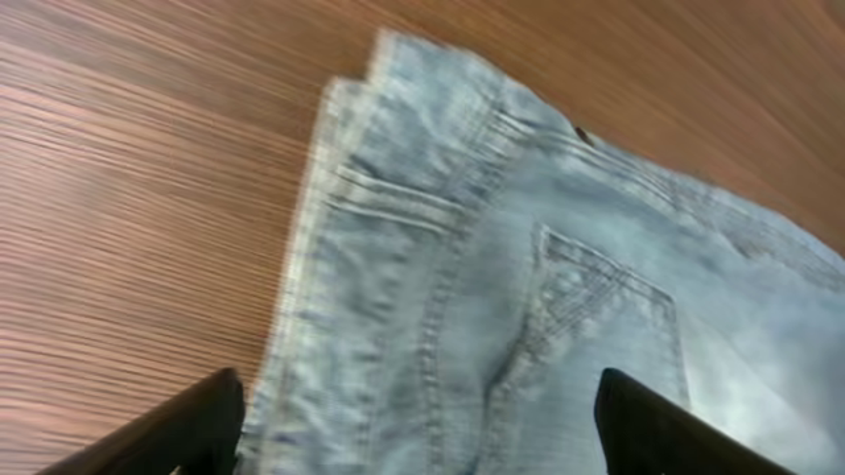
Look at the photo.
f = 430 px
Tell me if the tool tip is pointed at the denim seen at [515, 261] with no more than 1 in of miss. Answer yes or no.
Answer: No
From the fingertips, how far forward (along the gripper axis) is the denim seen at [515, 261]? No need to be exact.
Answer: 0.12 m from the fingertips.
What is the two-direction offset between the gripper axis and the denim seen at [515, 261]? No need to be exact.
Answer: Go 0.05 m right and 0.04 m down.
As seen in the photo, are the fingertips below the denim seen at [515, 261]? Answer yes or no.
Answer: Yes.
